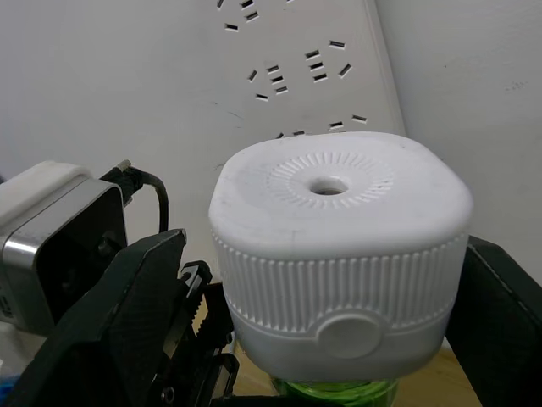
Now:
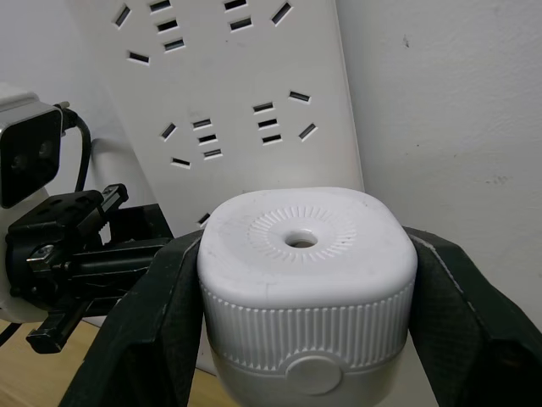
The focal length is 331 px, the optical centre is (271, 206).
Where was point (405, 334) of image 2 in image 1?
on the gripper
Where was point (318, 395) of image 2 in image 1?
moved
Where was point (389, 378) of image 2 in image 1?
on the gripper
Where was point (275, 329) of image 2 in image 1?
moved
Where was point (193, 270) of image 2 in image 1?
on the gripper
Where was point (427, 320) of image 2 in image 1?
on the gripper
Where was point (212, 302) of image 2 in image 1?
on the gripper
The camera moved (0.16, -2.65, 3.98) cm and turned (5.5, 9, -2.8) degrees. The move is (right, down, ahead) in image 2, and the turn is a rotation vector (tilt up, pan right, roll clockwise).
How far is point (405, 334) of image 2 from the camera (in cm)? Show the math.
In image 1: it moves with the camera, so can't triangulate
Estimated depth: about 7.8 cm
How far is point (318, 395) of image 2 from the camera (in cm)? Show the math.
In image 1: it moved, so can't triangulate
Estimated depth: about 7.4 cm
